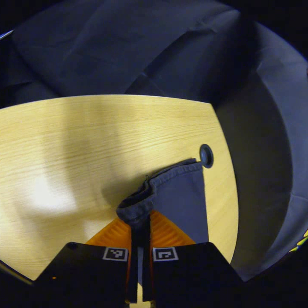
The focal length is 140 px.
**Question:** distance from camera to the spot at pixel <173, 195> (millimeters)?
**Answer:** about 191 mm

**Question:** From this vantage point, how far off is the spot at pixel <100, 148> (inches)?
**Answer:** about 6.1 in

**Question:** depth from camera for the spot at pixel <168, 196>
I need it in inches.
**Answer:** about 7.3 in

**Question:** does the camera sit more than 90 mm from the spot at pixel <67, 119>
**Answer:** yep

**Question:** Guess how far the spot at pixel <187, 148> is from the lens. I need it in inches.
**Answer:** about 9.7 in

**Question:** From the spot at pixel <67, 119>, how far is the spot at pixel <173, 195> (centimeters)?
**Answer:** about 18.4 cm

